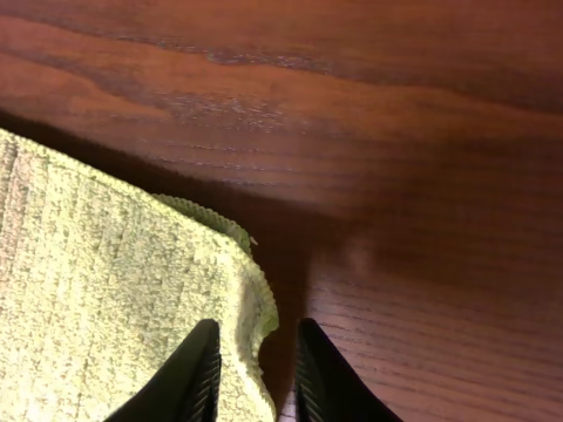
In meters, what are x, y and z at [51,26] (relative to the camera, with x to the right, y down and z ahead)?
(-0.086, -0.069, 0.135)

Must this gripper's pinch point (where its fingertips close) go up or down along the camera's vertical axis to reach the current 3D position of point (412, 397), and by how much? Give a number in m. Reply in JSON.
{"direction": "down", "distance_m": 0.025}

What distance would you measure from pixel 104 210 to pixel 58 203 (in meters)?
0.023

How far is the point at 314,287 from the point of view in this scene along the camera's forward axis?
0.126 metres

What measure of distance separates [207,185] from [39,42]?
0.284 feet

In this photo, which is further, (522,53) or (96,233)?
(96,233)

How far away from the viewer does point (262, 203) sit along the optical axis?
0.127 m

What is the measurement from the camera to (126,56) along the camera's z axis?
0.429 feet

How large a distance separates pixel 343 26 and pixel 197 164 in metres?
0.064

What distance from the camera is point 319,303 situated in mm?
126

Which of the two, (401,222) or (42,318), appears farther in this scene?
(42,318)

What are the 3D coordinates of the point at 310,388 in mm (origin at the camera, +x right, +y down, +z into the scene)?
(5, 34, 74)

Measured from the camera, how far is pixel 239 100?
4.92 inches

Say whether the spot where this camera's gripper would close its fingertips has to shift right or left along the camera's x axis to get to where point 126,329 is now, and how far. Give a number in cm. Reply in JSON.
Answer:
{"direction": "left", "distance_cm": 4.8}

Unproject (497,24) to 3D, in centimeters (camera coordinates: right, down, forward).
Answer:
(6.1, -5.3, 11.0)

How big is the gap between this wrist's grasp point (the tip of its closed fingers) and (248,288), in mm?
25

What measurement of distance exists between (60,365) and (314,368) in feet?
0.396

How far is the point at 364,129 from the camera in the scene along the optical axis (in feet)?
0.391

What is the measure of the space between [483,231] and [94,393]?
0.146m

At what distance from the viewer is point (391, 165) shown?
11.9 cm

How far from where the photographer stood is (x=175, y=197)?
0.422ft

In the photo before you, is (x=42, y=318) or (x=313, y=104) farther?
(x=42, y=318)

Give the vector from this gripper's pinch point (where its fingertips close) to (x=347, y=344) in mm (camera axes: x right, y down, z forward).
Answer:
(28, 9, 31)

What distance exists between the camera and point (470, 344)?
0.390 feet
